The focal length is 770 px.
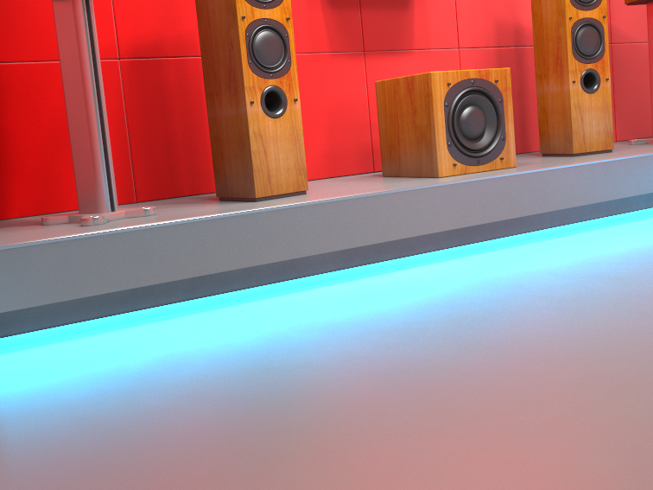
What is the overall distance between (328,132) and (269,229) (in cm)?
106

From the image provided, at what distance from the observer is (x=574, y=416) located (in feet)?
3.71

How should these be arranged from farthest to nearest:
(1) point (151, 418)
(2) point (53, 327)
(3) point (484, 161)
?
(3) point (484, 161)
(2) point (53, 327)
(1) point (151, 418)

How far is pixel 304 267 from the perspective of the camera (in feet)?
7.85

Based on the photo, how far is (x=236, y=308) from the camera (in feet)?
6.76

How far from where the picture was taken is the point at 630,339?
1.47 meters

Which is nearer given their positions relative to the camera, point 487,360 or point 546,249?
point 487,360

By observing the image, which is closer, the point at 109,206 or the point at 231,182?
the point at 109,206

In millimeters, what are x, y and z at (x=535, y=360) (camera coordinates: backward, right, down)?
(-1398, 381, 211)

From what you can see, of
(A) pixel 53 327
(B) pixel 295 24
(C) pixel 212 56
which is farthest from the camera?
(B) pixel 295 24

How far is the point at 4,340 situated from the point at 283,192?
893 millimetres

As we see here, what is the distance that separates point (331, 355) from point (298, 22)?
1.78 m

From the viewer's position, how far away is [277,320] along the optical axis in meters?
1.88

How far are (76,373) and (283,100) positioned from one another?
1.10 m

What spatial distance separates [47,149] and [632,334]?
6.30 ft

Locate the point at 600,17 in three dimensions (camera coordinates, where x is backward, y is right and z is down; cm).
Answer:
(-302, 111, -92)

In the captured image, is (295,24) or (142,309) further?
(295,24)

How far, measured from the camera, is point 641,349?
4.59 ft

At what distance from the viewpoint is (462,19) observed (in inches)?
132

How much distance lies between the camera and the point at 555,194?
2.63 meters

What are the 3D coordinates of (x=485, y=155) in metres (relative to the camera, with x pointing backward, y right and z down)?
(-2.69, 0.57, -0.32)

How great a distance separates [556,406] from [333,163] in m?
2.02

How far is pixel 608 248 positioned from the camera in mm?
2389
